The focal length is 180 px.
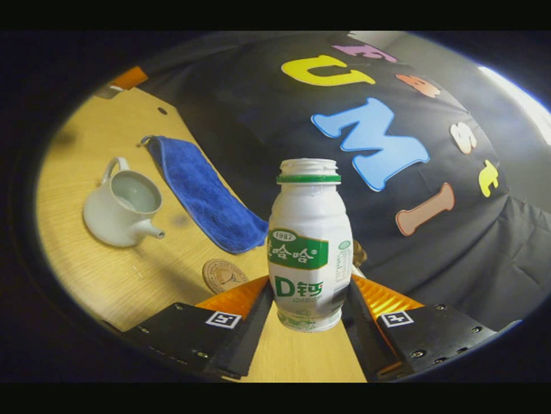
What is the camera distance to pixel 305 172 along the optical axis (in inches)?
3.86

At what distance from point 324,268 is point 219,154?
523mm

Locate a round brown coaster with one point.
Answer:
(224, 275)

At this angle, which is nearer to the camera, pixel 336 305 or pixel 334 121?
pixel 336 305

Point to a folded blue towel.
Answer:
(205,192)

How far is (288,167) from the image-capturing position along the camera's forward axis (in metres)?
0.104

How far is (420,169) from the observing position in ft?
1.416

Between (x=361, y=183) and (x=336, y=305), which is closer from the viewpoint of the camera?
(x=336, y=305)

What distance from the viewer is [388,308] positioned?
0.225 ft

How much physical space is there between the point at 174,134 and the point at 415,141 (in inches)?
31.69

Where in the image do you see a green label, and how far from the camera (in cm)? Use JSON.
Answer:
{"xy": [309, 241], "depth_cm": 9.4}

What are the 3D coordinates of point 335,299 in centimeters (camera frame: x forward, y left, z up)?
(10.7, -4.3, -7.9)

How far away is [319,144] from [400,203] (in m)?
0.359

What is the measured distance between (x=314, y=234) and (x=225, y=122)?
0.561 meters

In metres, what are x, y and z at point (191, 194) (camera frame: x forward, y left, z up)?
(0.307, 0.165, 0.030)

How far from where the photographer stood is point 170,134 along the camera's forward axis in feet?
1.317

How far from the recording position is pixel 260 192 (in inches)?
20.64

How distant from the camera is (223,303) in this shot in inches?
3.60

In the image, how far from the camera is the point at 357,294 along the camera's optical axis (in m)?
0.096
